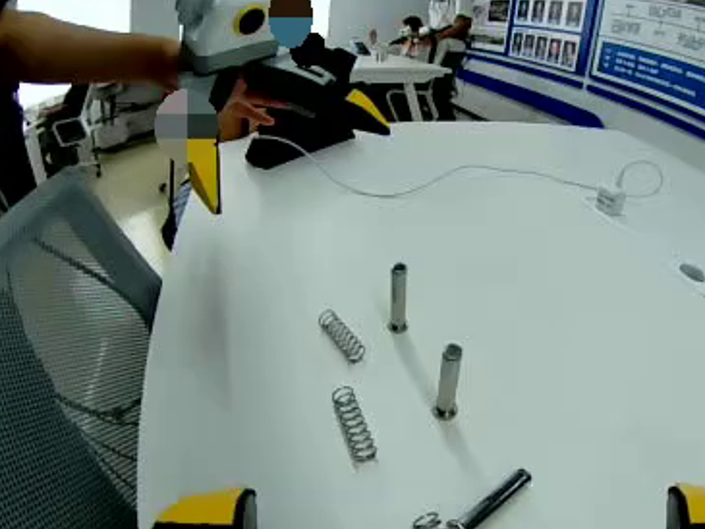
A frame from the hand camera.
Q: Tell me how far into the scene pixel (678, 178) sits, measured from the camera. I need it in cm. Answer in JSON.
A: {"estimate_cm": 70.3}
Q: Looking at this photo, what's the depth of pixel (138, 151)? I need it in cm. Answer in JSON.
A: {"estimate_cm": 398.1}
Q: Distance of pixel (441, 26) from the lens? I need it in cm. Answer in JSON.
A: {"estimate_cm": 247.6}
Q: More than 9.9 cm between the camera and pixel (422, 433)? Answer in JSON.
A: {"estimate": true}
